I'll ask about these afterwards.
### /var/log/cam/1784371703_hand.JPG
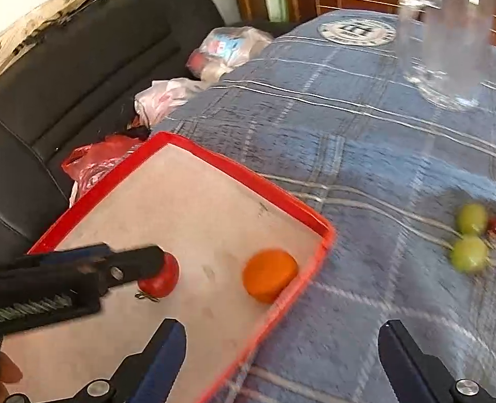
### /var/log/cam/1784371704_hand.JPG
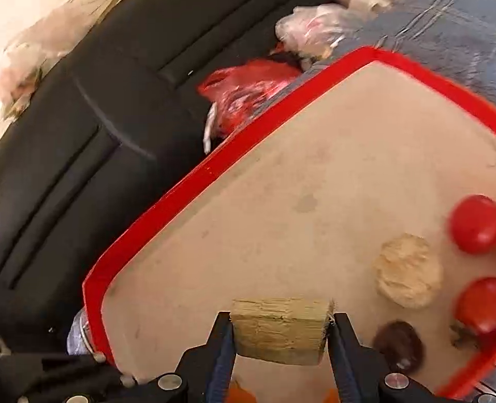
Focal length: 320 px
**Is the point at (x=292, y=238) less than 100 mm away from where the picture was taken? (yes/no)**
no

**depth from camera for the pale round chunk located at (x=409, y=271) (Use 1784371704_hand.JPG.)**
129 mm

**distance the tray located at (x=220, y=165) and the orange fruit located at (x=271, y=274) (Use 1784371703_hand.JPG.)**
114 mm

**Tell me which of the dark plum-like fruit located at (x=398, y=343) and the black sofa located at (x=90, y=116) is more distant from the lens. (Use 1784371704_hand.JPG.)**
the black sofa

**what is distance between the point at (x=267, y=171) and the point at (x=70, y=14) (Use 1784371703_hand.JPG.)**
1036 mm

